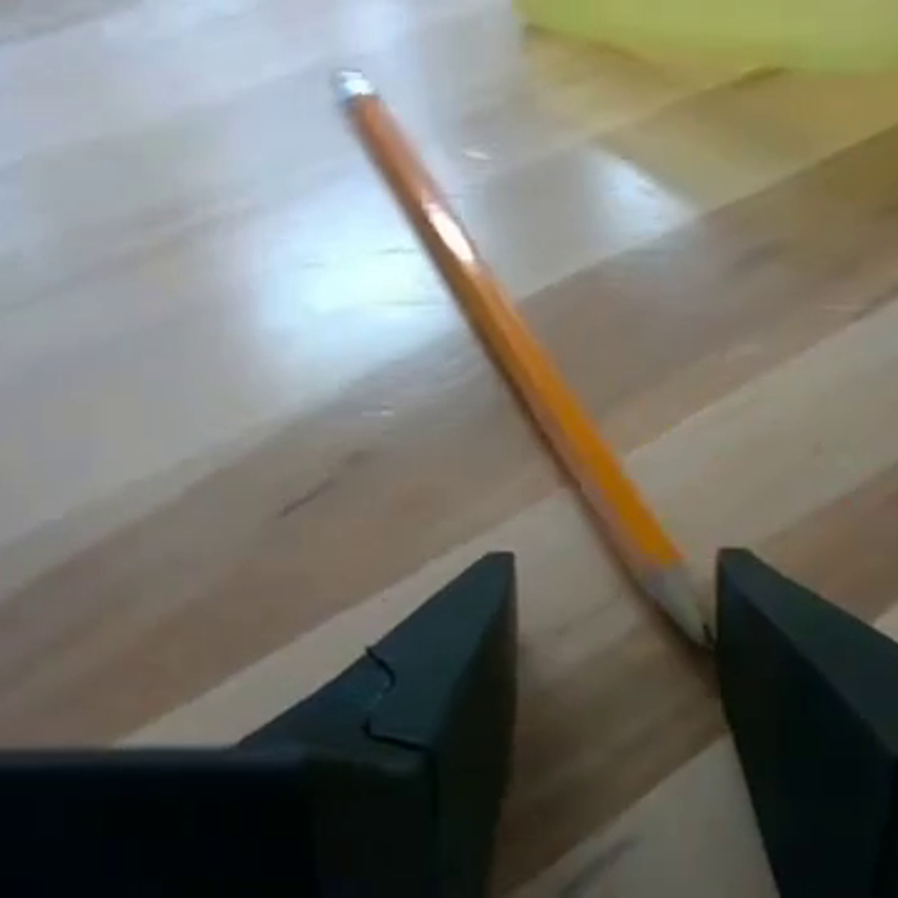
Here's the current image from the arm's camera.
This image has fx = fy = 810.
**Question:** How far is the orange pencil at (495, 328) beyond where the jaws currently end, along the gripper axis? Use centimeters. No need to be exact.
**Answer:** 3

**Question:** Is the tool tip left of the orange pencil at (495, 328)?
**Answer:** No

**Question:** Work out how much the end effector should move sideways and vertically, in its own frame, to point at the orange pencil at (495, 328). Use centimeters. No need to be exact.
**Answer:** left by 2, up by 3

